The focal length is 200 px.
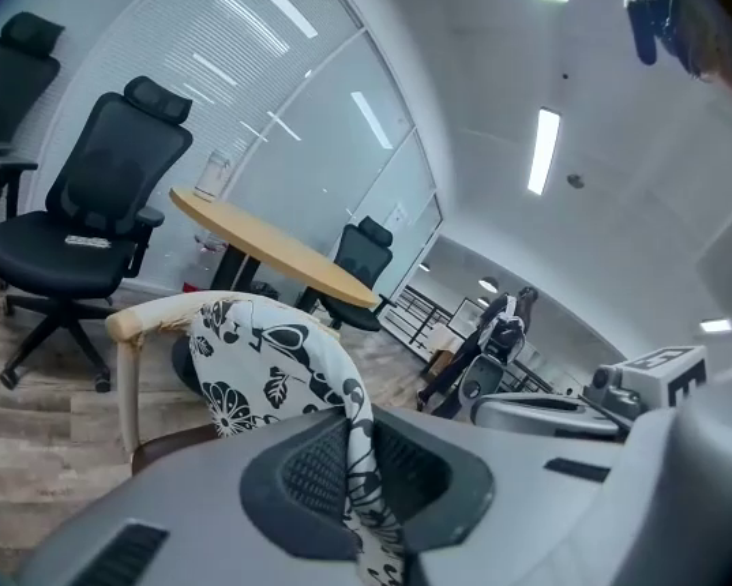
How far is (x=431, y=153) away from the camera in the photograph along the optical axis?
218.6cm

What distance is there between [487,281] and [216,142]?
195.64 inches

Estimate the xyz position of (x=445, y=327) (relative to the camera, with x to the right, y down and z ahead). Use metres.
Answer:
(1.003, 0.435, 2.507)

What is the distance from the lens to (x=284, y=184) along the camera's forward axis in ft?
4.21

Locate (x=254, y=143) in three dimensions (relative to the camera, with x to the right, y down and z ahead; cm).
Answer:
(-65.8, -91.1, 98.7)

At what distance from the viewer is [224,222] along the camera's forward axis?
17.25 inches

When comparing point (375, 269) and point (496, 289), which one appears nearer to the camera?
point (375, 269)

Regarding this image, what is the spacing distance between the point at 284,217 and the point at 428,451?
1.62 meters

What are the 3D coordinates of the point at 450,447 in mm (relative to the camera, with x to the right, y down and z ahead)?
(33, 59, 65)

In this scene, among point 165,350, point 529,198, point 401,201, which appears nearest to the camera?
point 165,350

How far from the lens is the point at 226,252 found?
0.62 meters

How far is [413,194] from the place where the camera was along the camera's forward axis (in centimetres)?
242.3

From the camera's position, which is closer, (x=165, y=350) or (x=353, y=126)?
(x=165, y=350)

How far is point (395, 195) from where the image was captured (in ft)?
7.21

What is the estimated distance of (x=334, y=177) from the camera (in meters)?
1.54

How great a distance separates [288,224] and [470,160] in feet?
10.59

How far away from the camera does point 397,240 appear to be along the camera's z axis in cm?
274.1

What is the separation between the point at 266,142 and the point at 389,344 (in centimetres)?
290.2

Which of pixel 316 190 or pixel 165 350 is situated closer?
pixel 165 350

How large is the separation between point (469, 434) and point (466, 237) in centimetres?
381.7

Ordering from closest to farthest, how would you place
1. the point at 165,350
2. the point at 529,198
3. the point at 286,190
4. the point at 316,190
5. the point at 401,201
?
the point at 165,350 < the point at 286,190 < the point at 316,190 < the point at 401,201 < the point at 529,198

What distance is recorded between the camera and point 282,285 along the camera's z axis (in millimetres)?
1755

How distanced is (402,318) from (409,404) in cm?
210.7
